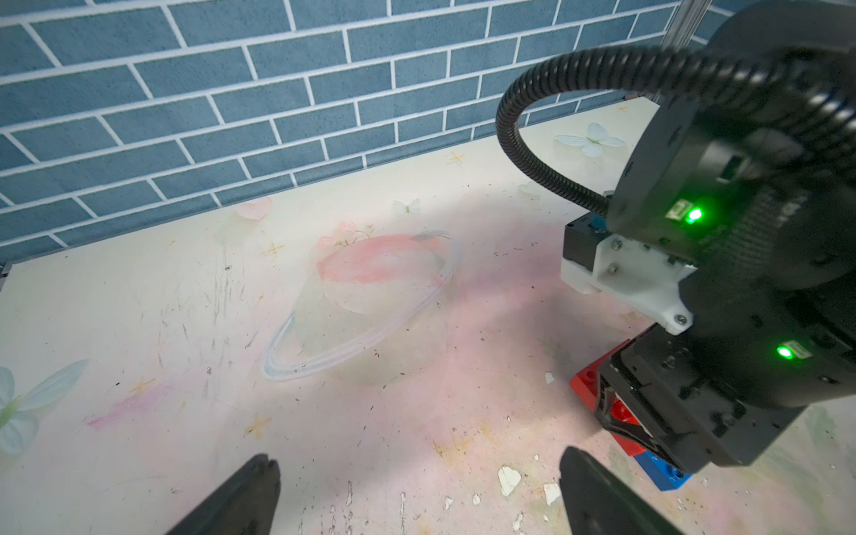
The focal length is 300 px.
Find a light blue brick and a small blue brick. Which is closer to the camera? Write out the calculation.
Light blue brick: at (397, 38), depth ≈ 40.6 cm
Small blue brick: at (67, 136), depth ≈ 35.4 cm
Comparison: 35.4 < 40.6
Answer: small blue brick
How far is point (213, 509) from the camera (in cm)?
7.0
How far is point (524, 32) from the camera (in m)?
0.464
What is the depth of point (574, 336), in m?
0.320
